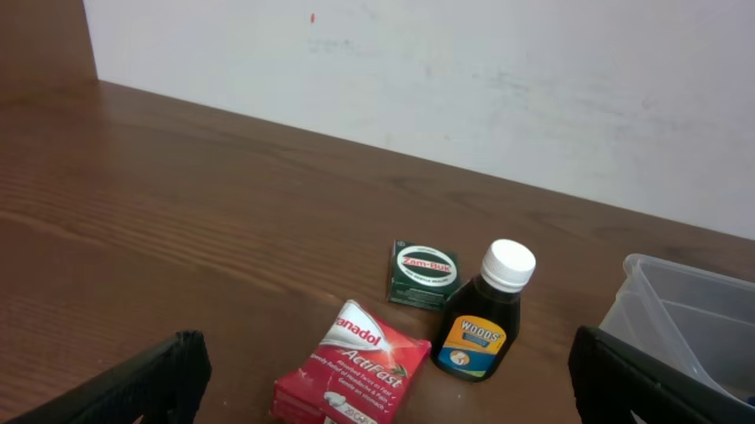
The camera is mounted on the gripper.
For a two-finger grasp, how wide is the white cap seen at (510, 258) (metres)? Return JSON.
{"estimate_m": 0.028}
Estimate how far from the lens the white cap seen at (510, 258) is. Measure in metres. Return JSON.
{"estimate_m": 0.235}
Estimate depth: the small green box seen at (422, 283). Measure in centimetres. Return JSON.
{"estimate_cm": 33.0}
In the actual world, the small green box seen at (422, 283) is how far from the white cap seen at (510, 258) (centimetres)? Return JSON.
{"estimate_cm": 10.9}
